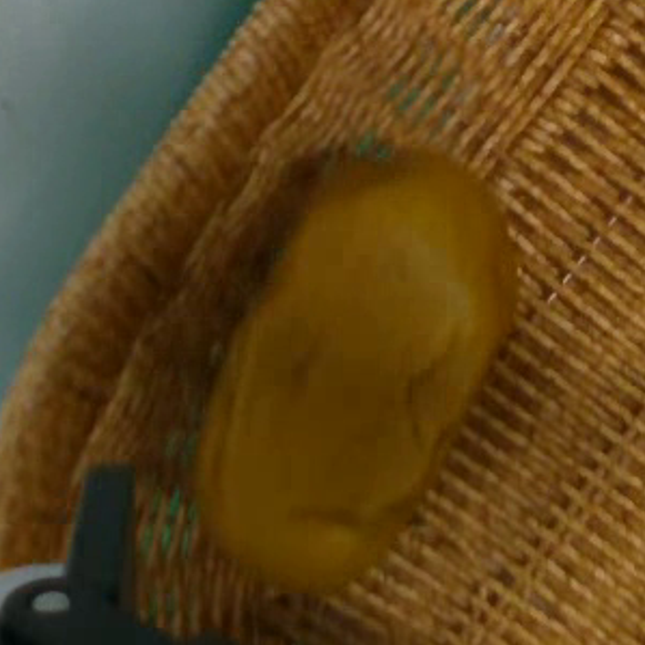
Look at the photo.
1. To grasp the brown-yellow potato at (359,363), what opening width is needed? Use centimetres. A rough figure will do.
About 5 centimetres.
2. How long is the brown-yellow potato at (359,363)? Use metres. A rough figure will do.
0.09 metres end to end.
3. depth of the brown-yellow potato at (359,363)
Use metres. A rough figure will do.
The camera is 0.25 metres from the brown-yellow potato at (359,363).
